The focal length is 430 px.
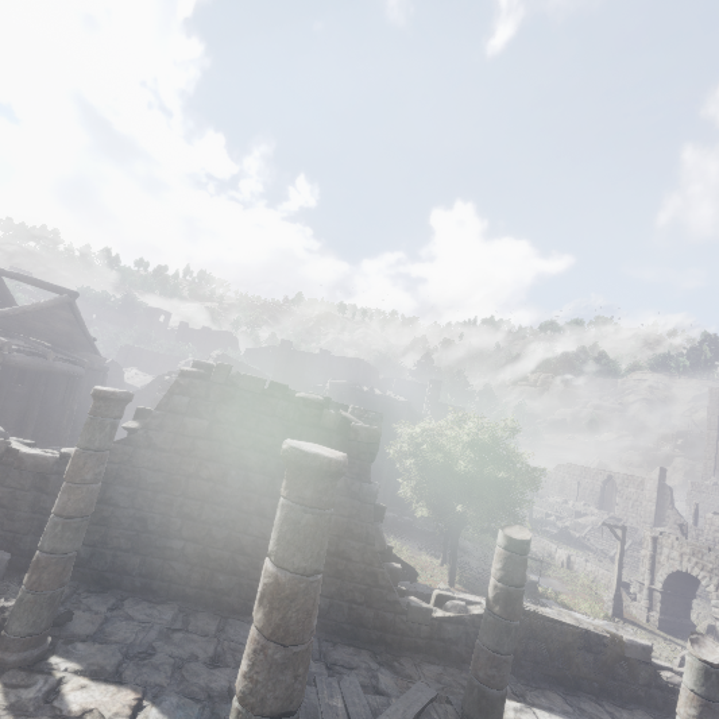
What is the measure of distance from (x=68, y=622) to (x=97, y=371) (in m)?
20.4

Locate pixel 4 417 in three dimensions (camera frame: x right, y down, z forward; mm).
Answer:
(-15716, 2587, 19178)

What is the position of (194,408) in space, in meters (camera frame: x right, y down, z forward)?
(-3.64, 1.08, 9.56)

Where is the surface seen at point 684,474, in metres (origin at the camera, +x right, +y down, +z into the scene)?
(55.41, 19.62, 74.47)

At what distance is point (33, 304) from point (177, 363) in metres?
35.1

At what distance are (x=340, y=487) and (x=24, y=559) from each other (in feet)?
21.1

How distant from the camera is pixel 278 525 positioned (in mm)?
3655

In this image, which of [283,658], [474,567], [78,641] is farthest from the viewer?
[474,567]

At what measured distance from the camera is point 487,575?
25452 mm

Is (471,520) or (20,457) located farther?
(471,520)

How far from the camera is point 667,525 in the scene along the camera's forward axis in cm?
4275

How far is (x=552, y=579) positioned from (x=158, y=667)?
28246 millimetres

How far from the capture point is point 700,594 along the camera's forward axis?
32936 millimetres

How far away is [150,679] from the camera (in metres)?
6.51

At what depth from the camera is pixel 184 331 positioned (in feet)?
259

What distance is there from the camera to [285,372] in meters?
52.5

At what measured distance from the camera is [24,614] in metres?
6.27

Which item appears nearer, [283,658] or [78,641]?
[283,658]

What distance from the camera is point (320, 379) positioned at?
5173 centimetres

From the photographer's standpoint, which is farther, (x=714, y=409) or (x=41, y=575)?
(x=714, y=409)

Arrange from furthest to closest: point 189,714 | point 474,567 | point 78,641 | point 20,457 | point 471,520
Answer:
1. point 474,567
2. point 471,520
3. point 20,457
4. point 78,641
5. point 189,714

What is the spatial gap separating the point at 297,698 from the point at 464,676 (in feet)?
23.6

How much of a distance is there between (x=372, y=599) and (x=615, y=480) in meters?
48.4
